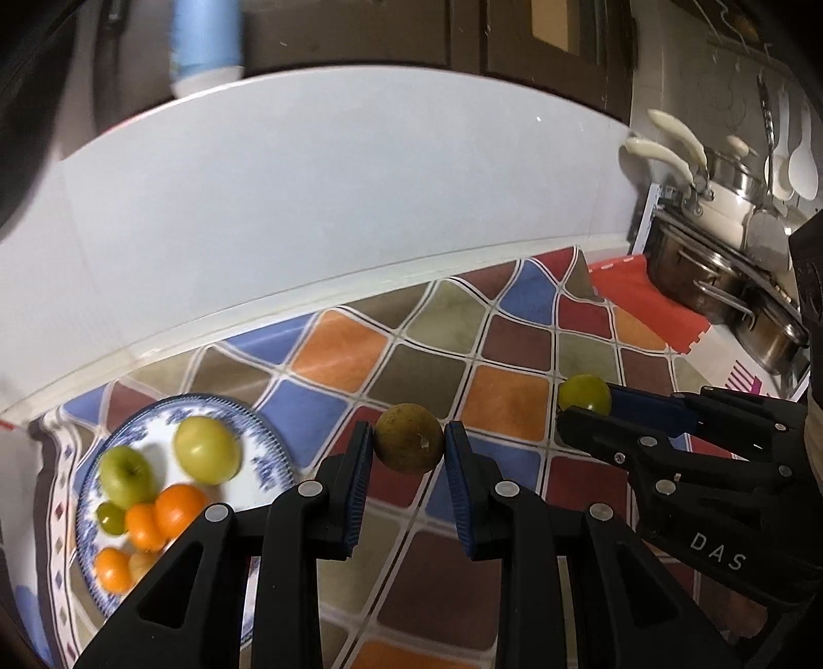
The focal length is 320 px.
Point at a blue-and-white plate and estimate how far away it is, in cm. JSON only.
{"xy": [264, 475], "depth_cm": 18.5}
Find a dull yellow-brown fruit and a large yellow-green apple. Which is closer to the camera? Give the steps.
Dull yellow-brown fruit: pixel (410, 444), depth ≈ 10.6 cm
Large yellow-green apple: pixel (207, 451), depth ≈ 16.6 cm
Comparison: 10.6 < 16.6
Closer: dull yellow-brown fruit
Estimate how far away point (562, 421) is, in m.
0.134
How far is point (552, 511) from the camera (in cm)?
7.1
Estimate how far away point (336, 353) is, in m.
0.274
